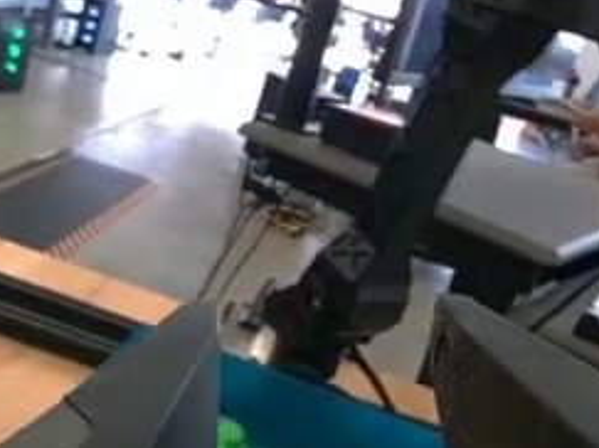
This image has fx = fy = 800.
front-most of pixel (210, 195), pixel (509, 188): Pixel (509, 188).
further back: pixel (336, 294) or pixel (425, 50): Pixel (425, 50).
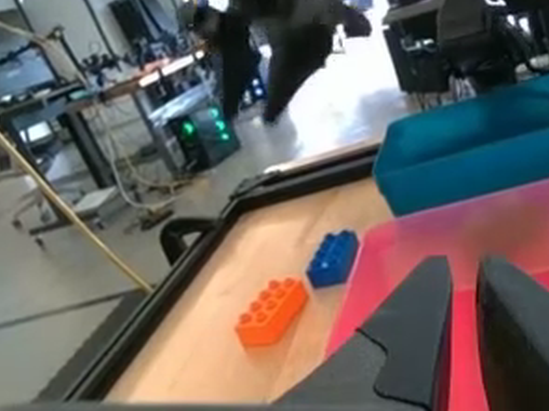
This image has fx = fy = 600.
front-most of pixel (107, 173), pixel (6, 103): Pixel (6, 103).
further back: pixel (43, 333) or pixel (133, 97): Pixel (133, 97).
